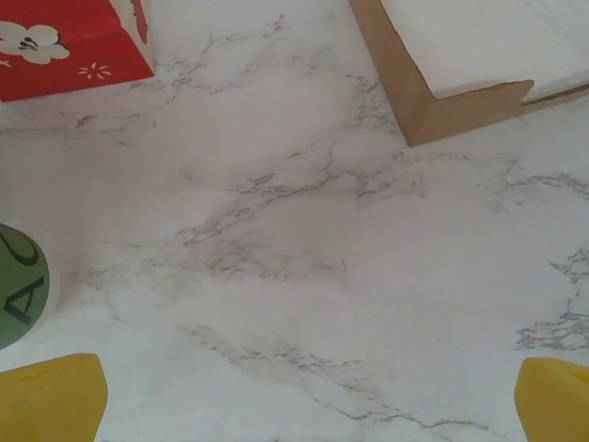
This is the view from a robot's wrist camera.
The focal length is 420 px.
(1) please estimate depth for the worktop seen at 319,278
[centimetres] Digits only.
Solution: 25.8
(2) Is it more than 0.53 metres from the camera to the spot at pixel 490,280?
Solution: no
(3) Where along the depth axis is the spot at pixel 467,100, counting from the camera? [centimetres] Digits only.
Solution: 23.2
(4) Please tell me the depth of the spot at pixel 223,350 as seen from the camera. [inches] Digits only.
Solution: 9.9
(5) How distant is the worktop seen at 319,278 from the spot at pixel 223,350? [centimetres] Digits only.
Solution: 7.1
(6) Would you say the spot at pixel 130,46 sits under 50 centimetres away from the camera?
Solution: yes
